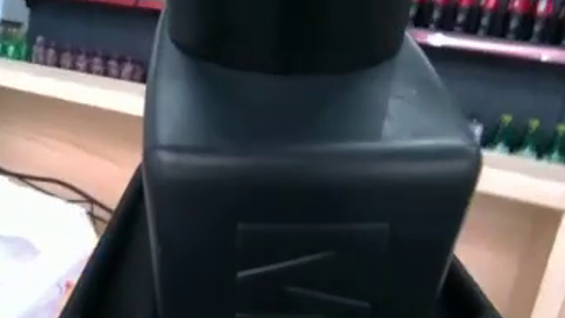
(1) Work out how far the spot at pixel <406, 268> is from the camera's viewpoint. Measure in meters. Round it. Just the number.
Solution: 0.06
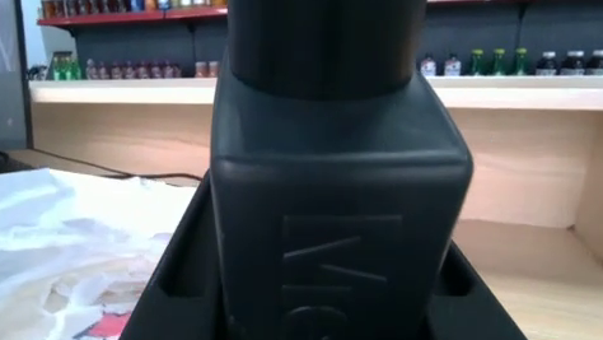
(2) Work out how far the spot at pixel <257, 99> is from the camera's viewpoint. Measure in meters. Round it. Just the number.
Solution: 0.06
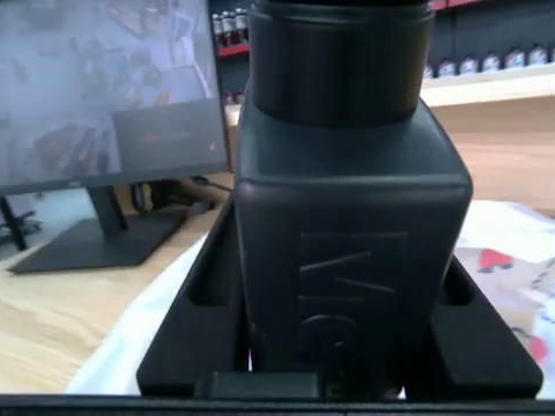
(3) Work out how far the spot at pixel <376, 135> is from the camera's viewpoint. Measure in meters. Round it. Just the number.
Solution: 0.06
